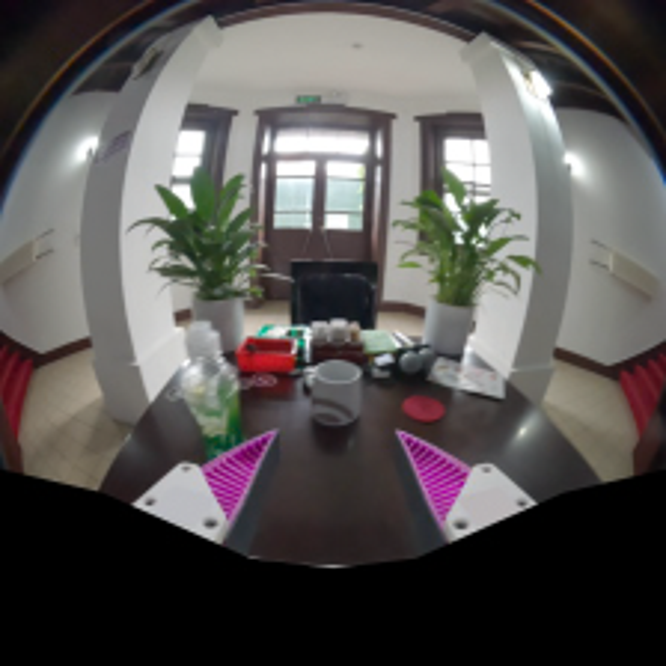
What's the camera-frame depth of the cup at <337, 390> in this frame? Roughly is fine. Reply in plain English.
The depth of the cup at <337, 390> is 43 centimetres.
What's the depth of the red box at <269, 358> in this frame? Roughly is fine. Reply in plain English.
The depth of the red box at <269, 358> is 59 centimetres.
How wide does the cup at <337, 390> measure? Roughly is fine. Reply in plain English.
In reality, the cup at <337, 390> is 9 centimetres wide.
